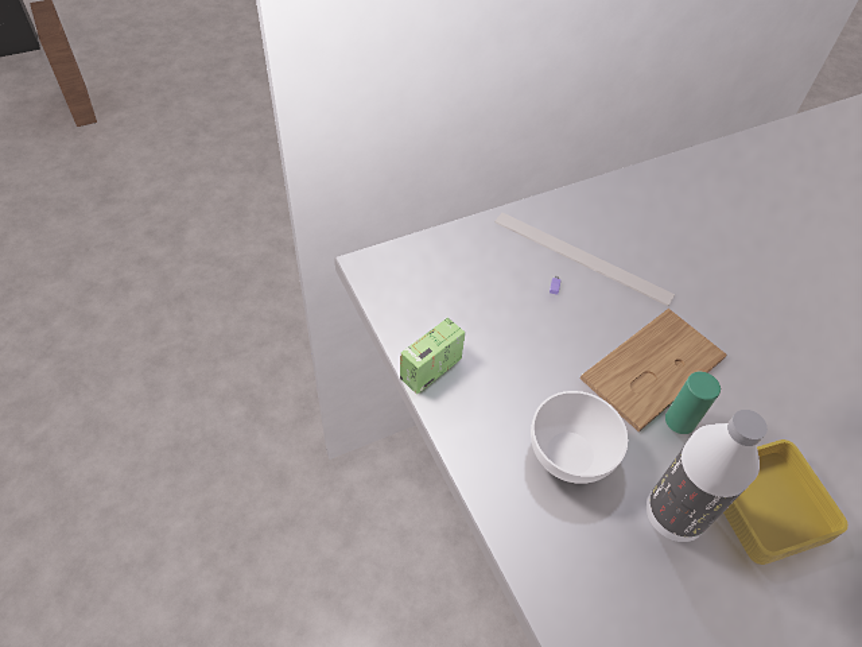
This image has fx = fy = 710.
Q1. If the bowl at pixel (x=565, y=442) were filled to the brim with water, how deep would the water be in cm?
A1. 5.0 cm

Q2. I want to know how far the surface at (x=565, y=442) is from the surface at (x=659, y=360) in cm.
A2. 17.7 cm

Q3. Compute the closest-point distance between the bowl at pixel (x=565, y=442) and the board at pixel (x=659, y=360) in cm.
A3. 4.2 cm

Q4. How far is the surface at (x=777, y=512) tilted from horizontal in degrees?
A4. 0°

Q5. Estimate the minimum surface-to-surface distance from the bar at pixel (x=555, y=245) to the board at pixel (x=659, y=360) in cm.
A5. 1.0 cm

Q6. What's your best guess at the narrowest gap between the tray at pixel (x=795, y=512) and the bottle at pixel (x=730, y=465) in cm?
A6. 1.7 cm

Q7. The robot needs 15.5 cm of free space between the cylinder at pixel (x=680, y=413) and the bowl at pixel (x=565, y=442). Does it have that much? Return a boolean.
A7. false

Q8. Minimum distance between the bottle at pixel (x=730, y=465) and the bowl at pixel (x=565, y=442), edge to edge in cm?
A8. 4.4 cm

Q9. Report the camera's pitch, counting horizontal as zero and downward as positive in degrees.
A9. 53°

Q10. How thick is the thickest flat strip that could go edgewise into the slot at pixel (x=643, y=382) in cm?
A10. 2.0 cm

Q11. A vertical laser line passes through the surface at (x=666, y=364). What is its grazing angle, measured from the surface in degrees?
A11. 90°

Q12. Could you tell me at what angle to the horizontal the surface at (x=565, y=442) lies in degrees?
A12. 0°

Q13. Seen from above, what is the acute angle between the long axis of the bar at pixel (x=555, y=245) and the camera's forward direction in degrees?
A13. 61°

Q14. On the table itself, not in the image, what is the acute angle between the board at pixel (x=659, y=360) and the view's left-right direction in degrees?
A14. 40°

